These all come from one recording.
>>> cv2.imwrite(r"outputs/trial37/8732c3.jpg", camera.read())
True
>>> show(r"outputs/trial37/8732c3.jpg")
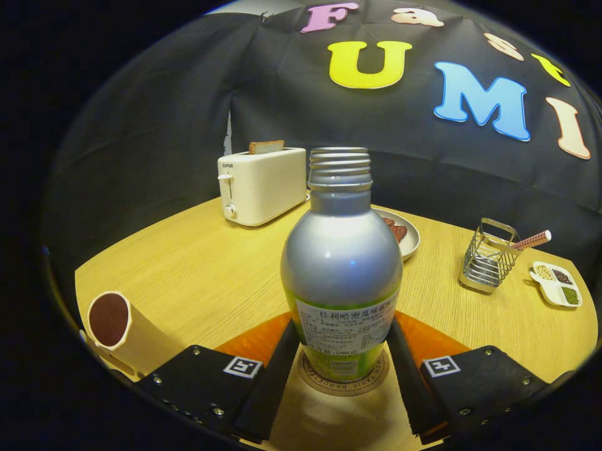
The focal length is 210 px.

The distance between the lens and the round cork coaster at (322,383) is one hundred twenty-nine millimetres.
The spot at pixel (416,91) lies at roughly four hundred seven millimetres from the camera.
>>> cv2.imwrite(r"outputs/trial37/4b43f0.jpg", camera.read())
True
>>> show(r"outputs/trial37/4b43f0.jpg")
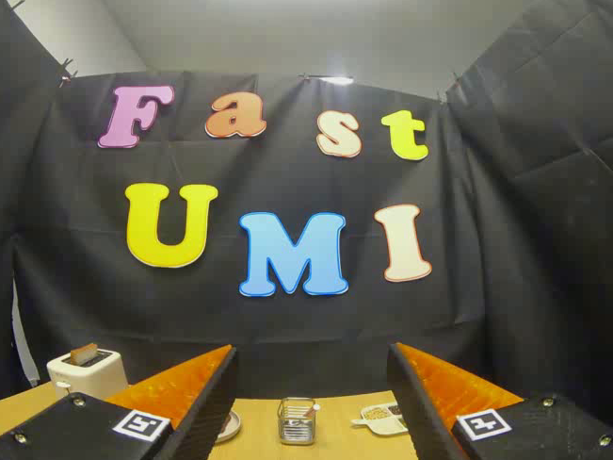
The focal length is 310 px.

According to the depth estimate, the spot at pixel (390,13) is one thousand eight hundred ninety-one millimetres from the camera.
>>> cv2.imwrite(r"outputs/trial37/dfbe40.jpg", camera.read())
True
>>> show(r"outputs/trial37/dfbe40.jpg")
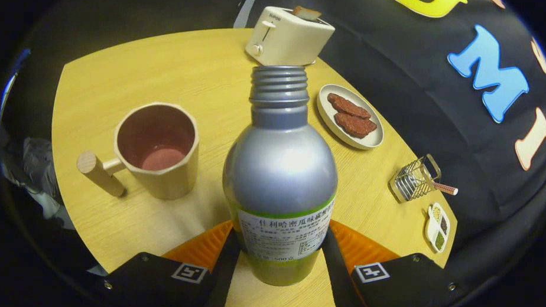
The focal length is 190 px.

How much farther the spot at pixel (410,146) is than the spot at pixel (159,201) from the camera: three hundred sixty-seven millimetres.
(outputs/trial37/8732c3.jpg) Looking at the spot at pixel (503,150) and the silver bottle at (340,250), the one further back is the spot at pixel (503,150).
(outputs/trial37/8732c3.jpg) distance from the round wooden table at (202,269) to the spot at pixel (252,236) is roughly one hundred thirty-two millimetres
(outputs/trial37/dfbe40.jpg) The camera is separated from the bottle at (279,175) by eighty millimetres.
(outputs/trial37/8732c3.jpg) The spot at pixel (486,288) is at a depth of one hundred ninety-seven millimetres.
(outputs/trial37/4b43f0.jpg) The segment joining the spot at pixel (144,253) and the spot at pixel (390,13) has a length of two thousand six hundred fifty-seven millimetres.
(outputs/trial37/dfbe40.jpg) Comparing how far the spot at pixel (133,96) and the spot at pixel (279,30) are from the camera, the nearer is the spot at pixel (133,96).
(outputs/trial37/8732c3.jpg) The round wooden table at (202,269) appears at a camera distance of three hundred twenty-five millimetres.
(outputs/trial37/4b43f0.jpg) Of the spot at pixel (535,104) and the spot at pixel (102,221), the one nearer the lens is the spot at pixel (535,104).
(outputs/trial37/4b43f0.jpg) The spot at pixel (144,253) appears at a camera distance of eight hundred eighty-seven millimetres.
